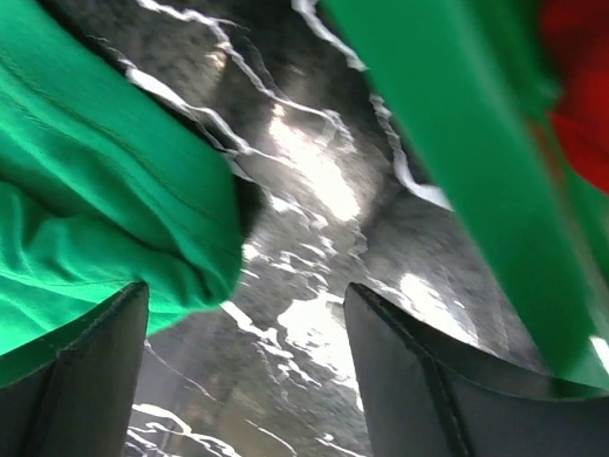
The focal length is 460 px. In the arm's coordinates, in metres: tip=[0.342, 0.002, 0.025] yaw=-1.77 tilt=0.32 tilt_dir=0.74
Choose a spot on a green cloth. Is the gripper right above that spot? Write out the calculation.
Green cloth: at (36, 188)
Spot straight below the gripper: (259, 254)
Offset right in the image ≈ -0.077 m
Offset up in the image ≈ 0.022 m
Image right, in the arm's axes = (cos(yaw), sin(yaw)) = (cos(-1.77), sin(-1.77)) = (-0.198, -0.980)
Image up, in the arm's axes = (-sin(yaw), cos(yaw)) = (0.980, -0.198)
Move = offset right × image right + offset up × image up = -0.077 × (-0.198, -0.980) + 0.022 × (0.980, -0.198) = (0.037, 0.071) m
New position = tip + move = (0.342, 0.002) + (0.037, 0.071) = (0.379, 0.073) m
Distance to move = √(0.037² + 0.071²) = 0.080 m
Lined up (within 0.02 m)? 0.080 ≥ 0.02, so no
